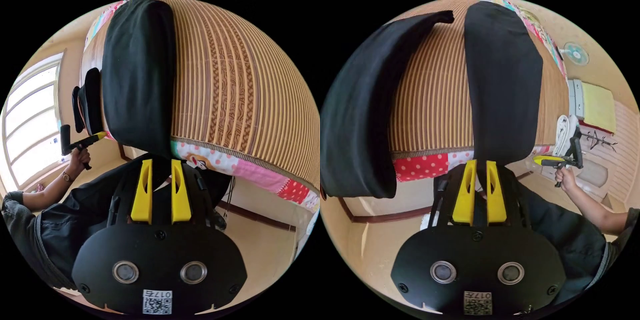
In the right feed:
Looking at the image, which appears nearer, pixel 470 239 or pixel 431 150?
pixel 470 239

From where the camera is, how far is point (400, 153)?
0.488ft

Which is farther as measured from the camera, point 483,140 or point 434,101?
point 483,140

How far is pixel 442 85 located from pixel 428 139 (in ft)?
0.387

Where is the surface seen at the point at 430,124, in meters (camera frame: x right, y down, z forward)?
(-0.104, -0.077, 0.163)

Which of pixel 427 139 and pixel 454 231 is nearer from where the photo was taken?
pixel 454 231

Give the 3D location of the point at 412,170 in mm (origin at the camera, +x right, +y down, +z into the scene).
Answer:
(-163, 19, 183)

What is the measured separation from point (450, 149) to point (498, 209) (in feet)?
0.569

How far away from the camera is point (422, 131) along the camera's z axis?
0.159m

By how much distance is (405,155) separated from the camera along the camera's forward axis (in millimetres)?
158

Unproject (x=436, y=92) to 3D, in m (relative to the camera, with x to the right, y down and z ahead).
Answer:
(-0.090, -0.143, 0.144)

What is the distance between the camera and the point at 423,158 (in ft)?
0.597

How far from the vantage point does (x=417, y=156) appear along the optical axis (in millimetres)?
173

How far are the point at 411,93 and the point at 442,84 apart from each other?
0.065m

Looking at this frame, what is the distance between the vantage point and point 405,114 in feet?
0.428

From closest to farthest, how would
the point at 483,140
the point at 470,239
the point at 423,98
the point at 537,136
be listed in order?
the point at 470,239 < the point at 423,98 < the point at 483,140 < the point at 537,136

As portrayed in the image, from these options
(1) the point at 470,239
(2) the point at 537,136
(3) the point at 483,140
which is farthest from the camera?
(2) the point at 537,136

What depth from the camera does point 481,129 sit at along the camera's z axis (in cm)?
22.0

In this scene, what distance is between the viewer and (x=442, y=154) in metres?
0.197

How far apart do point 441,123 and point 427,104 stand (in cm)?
5.1

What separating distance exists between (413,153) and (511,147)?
0.272 m

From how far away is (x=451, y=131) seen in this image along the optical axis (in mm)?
190

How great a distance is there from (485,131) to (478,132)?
22 millimetres
